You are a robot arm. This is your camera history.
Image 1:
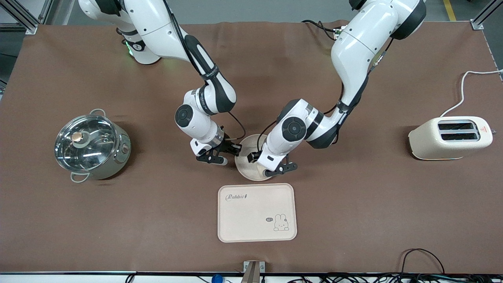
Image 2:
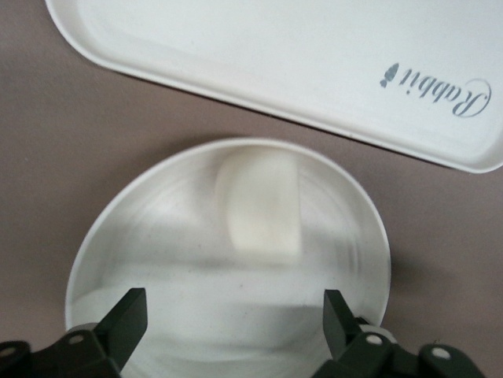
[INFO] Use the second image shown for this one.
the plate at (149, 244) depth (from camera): 7.2in.
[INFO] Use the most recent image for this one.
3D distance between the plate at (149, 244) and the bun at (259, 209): 2.7in.
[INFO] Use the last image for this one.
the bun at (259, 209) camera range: 7.1in.
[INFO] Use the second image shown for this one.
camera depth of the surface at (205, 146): 6.5in.
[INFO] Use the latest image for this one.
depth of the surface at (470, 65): 7.7in.
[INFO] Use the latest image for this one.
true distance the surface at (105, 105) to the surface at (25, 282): 4.5in.
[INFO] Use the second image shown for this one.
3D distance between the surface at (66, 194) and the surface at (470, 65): 10.3in.
